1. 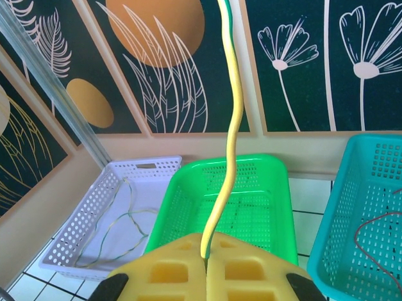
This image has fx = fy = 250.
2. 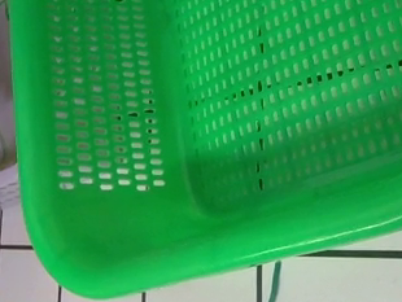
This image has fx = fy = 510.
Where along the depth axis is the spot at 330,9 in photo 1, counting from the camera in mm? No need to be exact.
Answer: about 410 millimetres
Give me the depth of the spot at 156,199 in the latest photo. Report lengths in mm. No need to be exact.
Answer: about 330 millimetres
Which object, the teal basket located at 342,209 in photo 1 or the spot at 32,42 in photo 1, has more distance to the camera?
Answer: the spot at 32,42 in photo 1
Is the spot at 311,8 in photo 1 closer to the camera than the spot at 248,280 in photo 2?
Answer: nope
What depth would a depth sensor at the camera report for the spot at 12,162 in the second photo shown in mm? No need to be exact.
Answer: about 501 millimetres
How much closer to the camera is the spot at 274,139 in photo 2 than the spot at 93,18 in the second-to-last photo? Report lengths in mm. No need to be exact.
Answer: 281 millimetres
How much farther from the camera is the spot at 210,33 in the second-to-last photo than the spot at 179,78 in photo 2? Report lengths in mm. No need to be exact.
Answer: 145 millimetres
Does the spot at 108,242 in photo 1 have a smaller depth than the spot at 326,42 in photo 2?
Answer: nope
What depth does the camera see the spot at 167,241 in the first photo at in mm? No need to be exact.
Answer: about 510 millimetres
